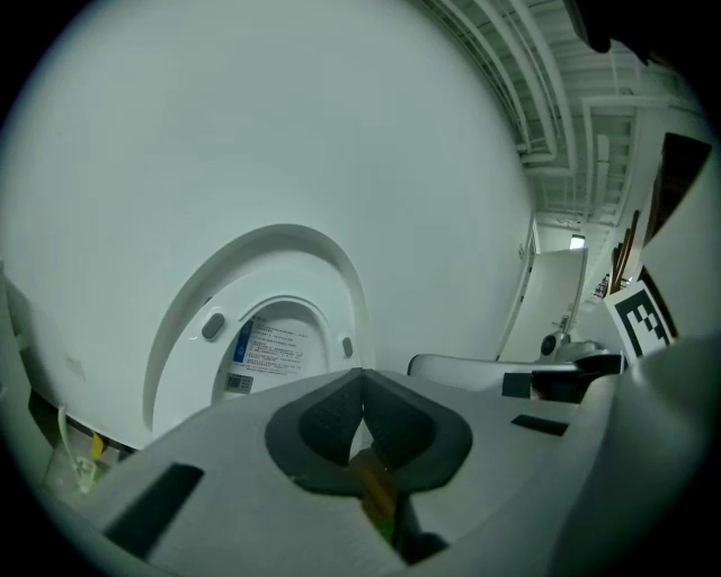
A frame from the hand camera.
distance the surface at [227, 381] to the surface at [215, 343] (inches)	4.3
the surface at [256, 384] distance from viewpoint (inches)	10.5
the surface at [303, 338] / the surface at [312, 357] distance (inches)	1.9
